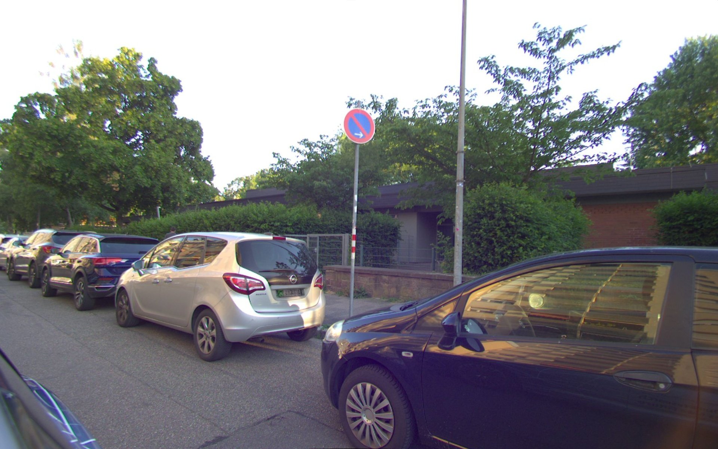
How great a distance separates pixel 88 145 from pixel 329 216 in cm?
1430

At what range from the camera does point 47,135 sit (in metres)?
19.6

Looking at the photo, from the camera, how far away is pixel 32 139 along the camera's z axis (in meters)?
19.5

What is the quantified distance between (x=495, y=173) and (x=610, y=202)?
24.5 ft

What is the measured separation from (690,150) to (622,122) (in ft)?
130

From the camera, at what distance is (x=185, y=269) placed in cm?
501

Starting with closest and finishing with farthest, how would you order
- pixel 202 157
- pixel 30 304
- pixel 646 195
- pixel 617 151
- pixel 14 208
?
1. pixel 30 304
2. pixel 617 151
3. pixel 646 195
4. pixel 202 157
5. pixel 14 208

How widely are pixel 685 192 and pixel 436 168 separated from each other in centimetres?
759

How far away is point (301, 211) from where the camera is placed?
13257 millimetres

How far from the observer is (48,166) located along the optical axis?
1969 cm

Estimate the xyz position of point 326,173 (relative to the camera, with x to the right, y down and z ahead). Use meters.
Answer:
(-1.16, -2.06, 15.91)

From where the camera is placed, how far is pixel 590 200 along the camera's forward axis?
15.1 m

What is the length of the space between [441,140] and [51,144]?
21.3 meters

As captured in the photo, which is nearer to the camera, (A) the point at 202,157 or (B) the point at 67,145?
(B) the point at 67,145

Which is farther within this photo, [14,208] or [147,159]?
[14,208]

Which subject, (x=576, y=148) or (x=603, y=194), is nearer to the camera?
(x=576, y=148)

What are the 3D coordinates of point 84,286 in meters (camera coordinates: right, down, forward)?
(-5.25, 1.21, 7.27)

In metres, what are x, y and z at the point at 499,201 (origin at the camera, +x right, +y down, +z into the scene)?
(2.93, -0.43, 7.50)

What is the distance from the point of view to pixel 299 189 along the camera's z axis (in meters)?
15.9

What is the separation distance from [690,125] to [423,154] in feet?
128

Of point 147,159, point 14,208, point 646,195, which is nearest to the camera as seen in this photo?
point 646,195

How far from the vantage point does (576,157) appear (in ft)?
33.6

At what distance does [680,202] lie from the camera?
11150mm
